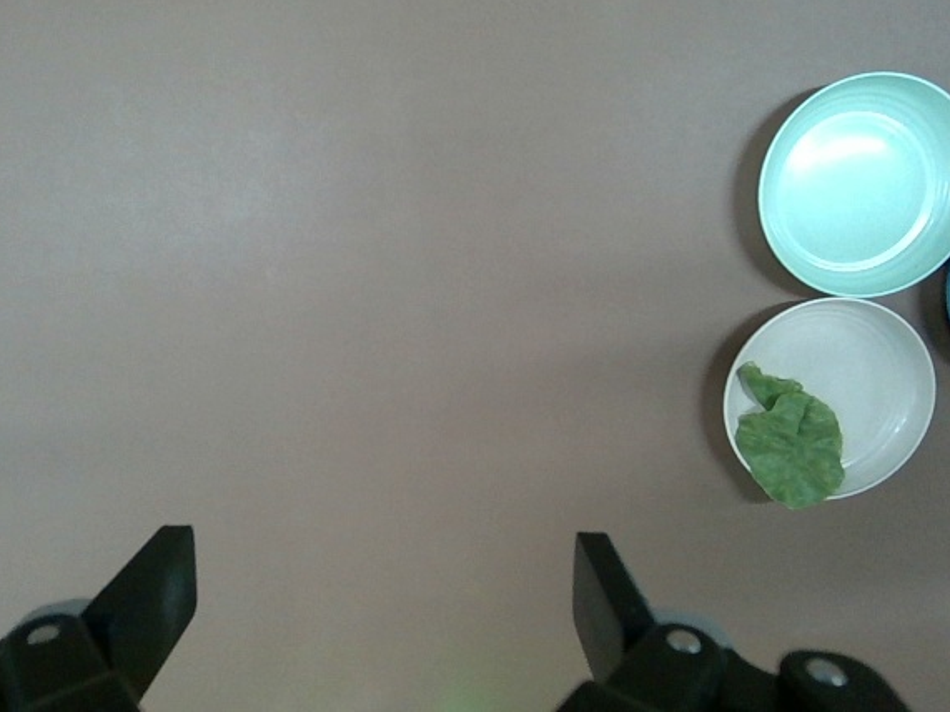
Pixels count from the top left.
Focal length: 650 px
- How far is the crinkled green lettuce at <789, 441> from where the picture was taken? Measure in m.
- 0.615 m
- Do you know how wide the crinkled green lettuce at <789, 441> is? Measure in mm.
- 100 mm
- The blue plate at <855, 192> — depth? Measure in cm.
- 58.8 cm
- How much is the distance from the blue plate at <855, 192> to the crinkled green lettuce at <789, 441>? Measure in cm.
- 24.1 cm
